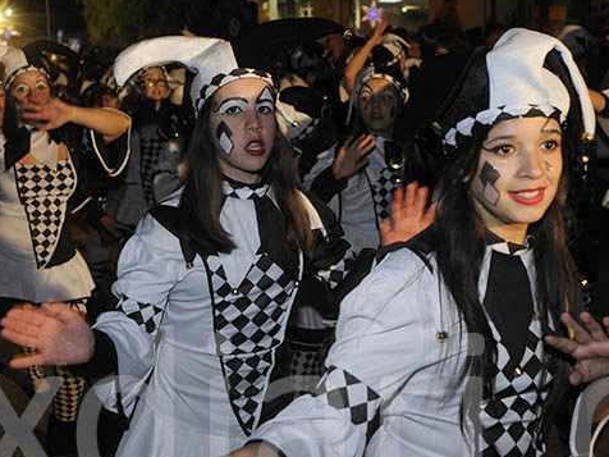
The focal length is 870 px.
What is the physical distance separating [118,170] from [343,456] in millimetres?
4015

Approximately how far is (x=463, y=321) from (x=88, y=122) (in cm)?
347

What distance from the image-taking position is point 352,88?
22.3 ft

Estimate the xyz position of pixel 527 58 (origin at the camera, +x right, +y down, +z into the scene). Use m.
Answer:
(0.59, -0.45, 2.28)

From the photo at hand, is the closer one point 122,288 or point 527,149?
point 527,149

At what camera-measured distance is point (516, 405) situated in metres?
2.32

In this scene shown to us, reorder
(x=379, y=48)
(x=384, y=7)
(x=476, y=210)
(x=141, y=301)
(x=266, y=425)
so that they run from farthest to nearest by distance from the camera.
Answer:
(x=384, y=7) → (x=379, y=48) → (x=141, y=301) → (x=476, y=210) → (x=266, y=425)

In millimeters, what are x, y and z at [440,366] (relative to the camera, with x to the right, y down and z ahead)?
(352, 356, 2253)

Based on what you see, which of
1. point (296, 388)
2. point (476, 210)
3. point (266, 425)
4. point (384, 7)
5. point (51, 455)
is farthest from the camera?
point (384, 7)

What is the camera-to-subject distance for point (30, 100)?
17.6 ft

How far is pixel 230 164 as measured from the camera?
3.44 metres

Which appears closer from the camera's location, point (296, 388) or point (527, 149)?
point (527, 149)

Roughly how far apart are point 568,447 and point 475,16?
18.1m

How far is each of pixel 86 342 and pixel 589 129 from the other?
1.65m

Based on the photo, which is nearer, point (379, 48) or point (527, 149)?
point (527, 149)

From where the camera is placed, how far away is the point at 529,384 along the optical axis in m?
2.33

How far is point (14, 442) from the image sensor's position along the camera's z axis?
223 inches

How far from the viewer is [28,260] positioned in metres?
5.35

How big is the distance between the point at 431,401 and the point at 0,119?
4379mm

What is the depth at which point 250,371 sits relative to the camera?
329 centimetres

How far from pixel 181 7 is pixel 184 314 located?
1713 inches

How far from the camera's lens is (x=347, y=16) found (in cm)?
2612

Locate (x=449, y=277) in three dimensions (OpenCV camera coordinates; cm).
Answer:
(38, 13, 228)
